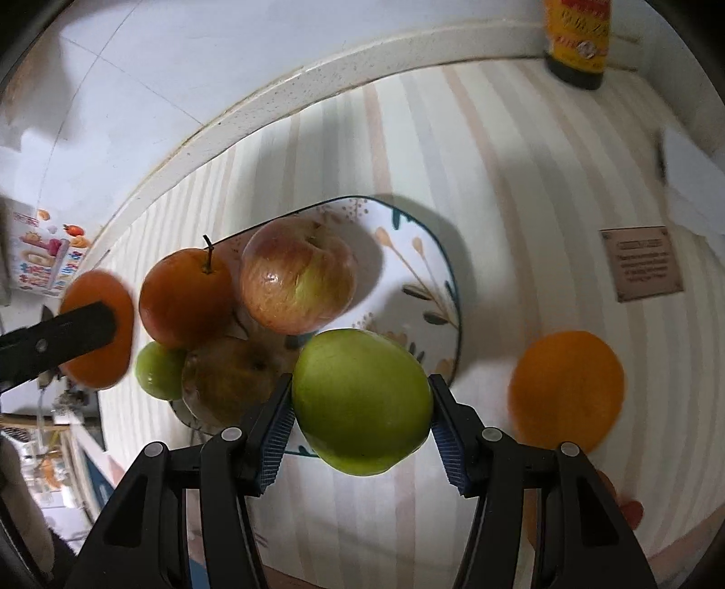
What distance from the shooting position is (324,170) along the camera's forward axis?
21.5 centimetres

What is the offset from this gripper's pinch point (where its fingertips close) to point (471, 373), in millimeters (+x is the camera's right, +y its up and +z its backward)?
(62, -1, -20)

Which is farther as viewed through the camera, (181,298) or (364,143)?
(364,143)

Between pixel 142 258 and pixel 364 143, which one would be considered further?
pixel 142 258

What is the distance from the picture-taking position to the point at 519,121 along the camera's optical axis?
0.157 m

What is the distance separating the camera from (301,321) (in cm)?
14.0

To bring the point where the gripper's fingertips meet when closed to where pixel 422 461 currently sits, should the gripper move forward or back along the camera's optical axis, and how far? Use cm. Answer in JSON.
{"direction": "forward", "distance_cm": 2.1}

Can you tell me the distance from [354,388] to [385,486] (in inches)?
4.56

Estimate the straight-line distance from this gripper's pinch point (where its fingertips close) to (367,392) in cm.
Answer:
4.6

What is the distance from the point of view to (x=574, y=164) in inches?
5.41

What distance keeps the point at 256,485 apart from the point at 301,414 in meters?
0.035

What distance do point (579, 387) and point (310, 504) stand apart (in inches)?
7.61

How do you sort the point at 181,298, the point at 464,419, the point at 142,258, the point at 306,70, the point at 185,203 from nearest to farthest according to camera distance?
the point at 464,419
the point at 181,298
the point at 306,70
the point at 185,203
the point at 142,258

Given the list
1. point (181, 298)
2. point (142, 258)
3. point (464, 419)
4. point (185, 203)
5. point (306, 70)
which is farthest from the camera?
point (142, 258)

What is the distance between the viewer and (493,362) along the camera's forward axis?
14.6cm

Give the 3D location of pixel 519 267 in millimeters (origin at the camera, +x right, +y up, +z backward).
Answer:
(95, 25, -148)

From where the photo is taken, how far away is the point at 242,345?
164 millimetres

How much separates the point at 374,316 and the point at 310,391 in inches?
3.41

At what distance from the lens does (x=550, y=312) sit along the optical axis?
13.7cm

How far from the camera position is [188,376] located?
0.149 metres

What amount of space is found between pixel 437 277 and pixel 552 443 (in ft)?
0.336

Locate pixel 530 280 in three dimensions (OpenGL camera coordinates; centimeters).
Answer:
(10.0, 1.6, -14.4)

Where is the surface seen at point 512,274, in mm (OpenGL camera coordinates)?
(90, 20, -149)

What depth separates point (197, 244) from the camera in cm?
27.1

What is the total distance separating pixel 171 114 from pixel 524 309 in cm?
40.3

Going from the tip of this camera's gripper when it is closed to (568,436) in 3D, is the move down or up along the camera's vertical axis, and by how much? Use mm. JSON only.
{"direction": "down", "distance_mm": 20}
